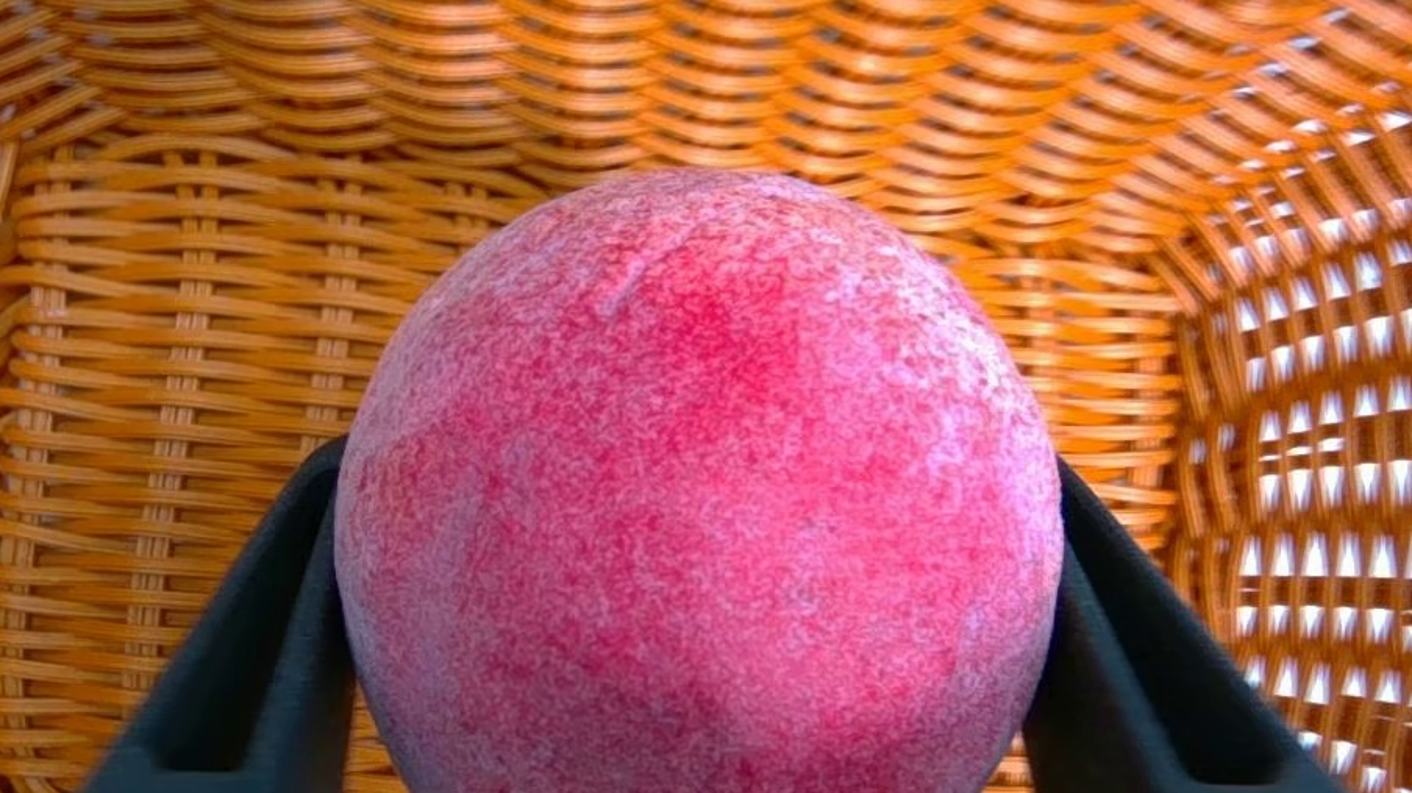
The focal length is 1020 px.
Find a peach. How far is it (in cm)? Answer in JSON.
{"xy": [695, 533], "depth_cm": 7.8}
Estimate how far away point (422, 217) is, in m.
0.192
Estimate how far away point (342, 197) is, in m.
0.189
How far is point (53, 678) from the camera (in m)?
0.181
